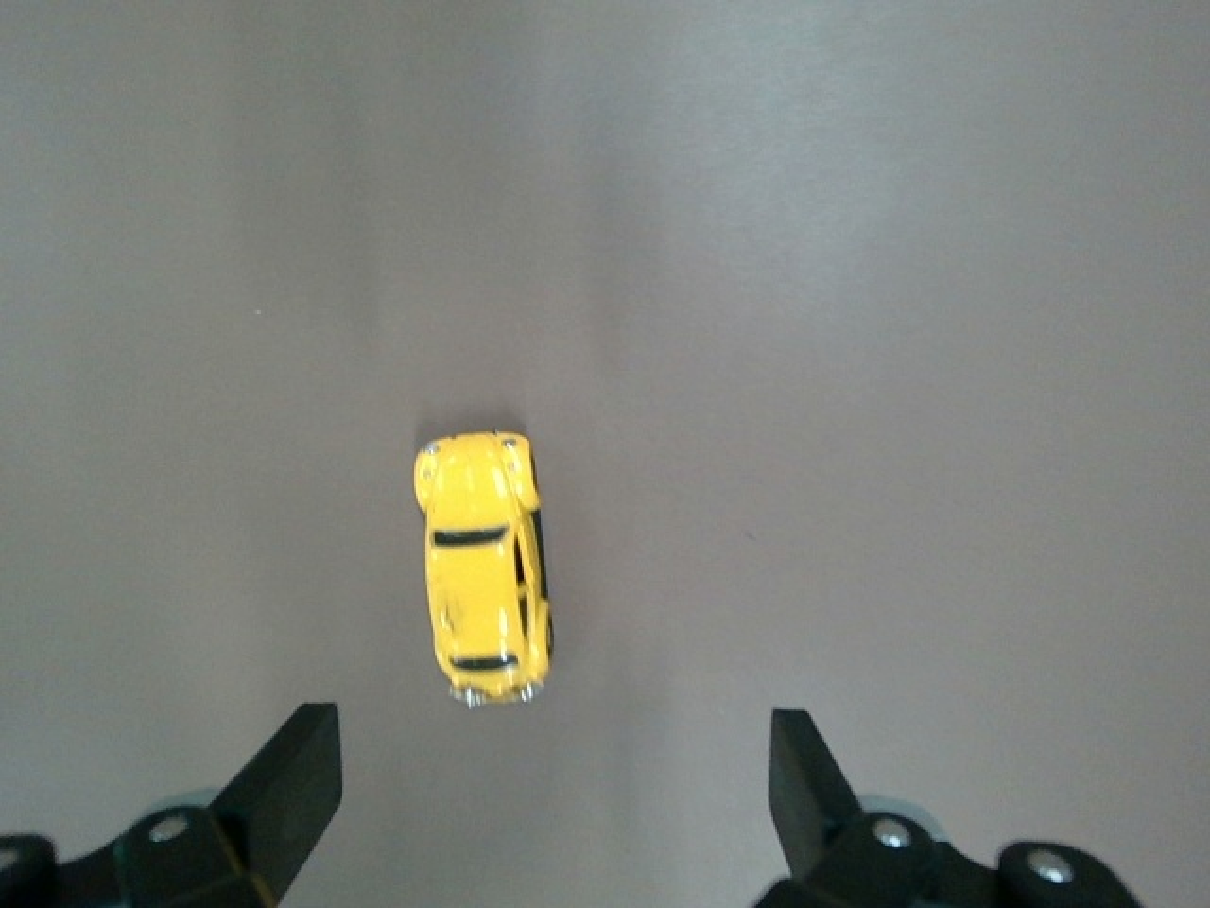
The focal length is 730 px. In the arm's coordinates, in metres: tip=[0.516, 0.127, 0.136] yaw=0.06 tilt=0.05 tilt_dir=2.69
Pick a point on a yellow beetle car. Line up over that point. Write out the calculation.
Yellow beetle car: pixel (477, 481)
Going straight down, the gripper lands at: (594, 571)
Offset right in the picture: about -0.042 m
Offset up in the picture: about 0.041 m
Picture right, in the arm's axes = (cos(yaw), sin(yaw)) = (cos(0.06), sin(0.06)) = (0.998, 0.060)
Picture up, in the arm's axes = (-sin(yaw), cos(yaw)) = (-0.060, 0.998)
Move = offset right * picture right + offset up * picture up = -0.042 * (0.998, 0.060) + 0.041 * (-0.060, 0.998) = (-0.044, 0.038) m
Goal = tip + move = (0.516, 0.127) + (-0.044, 0.038) = (0.472, 0.165) m
Distance to move = sqrt((-0.044)^2 + 0.038^2) = 0.058 m
Lined up before the move (within 0.02 m)? 0.058 >= 0.02, so no
